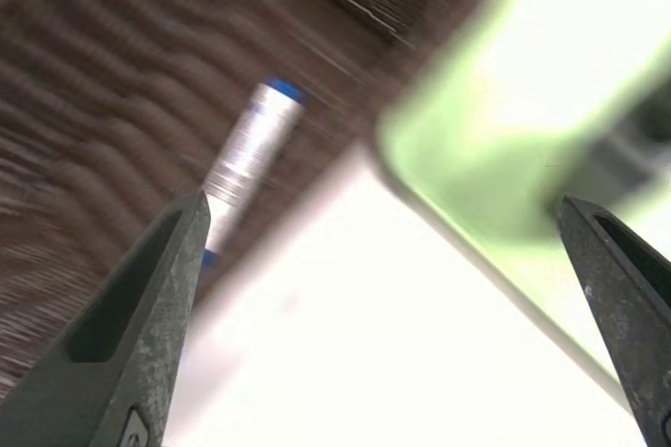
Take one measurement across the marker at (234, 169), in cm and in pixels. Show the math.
Real size ~ 3.1 cm
Endpoints: (216, 159), (258, 183)
Size in pixels = sqrt((258 - 216)**2 + (183 - 159)**2) = 48 px
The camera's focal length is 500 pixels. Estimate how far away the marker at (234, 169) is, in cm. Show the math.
Distance from the camera = focal length * real size / size in pixels = 500 * 3.1 / 48 = 32.3 cm
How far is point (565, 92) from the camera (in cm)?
28.7
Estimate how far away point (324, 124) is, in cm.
30.2
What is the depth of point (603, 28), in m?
0.291
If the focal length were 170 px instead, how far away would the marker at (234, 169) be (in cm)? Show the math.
Distance from the camera = focal length * real size / size in pixels = 170 * 3.1 / 48 = 11.0 cm
